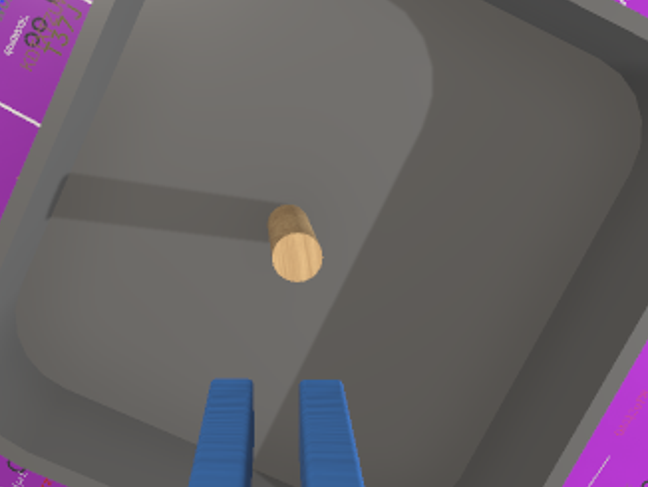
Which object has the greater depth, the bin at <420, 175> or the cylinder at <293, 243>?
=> The bin.
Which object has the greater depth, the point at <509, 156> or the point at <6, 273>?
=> The point at <509, 156>.
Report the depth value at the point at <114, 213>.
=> 37.7 centimeters.
